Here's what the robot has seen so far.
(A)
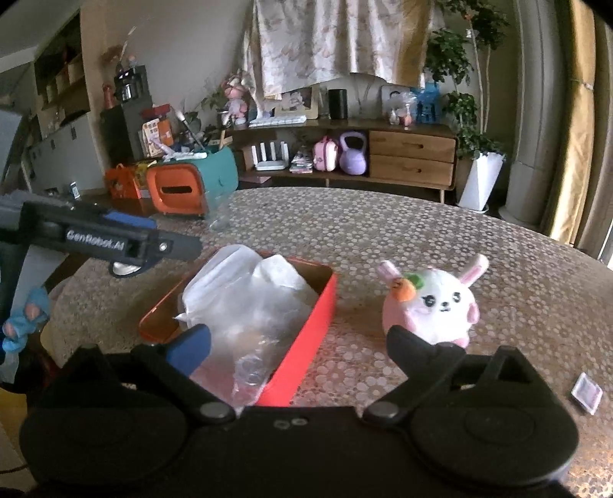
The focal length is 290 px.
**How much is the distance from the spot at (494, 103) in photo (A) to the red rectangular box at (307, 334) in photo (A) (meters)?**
about 1.78 metres

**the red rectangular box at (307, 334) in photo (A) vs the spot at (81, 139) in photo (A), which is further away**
the spot at (81, 139) in photo (A)

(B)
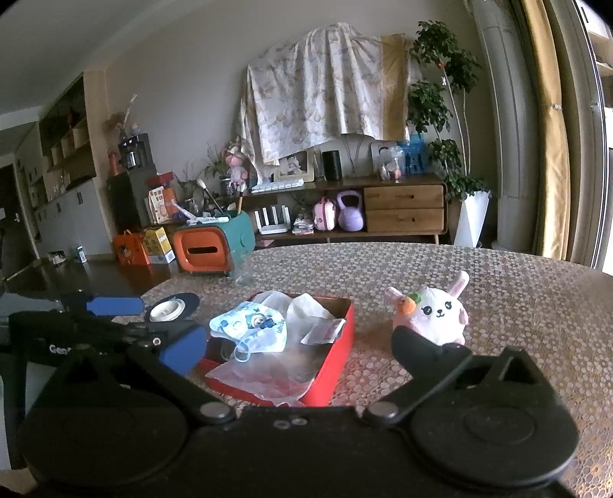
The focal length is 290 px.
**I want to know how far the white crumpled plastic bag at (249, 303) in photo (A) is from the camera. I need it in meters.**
about 0.31 metres

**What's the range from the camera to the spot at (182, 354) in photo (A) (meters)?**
about 0.10 metres

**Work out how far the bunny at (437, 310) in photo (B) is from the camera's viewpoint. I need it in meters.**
about 0.35 metres

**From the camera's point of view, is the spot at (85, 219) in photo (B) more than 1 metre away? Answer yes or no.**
yes

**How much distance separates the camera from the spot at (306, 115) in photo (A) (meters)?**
about 1.79 metres

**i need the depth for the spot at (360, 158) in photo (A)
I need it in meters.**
about 1.60 metres

